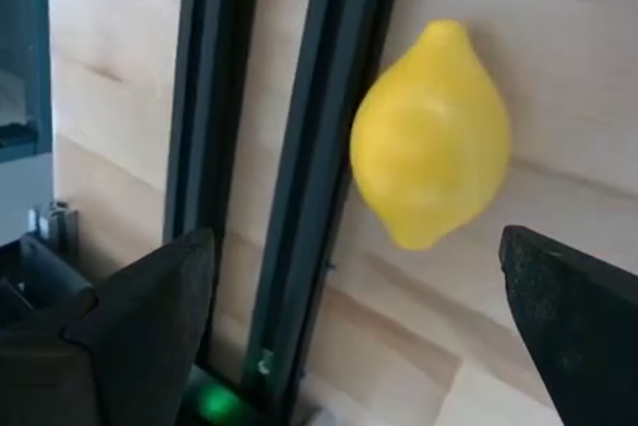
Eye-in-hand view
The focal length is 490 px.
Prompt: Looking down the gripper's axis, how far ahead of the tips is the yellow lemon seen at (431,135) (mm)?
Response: 29 millimeters

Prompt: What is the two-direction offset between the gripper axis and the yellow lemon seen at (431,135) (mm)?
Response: Right by 25 millimeters, up by 18 millimeters

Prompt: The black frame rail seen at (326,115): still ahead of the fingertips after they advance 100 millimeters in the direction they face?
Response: No

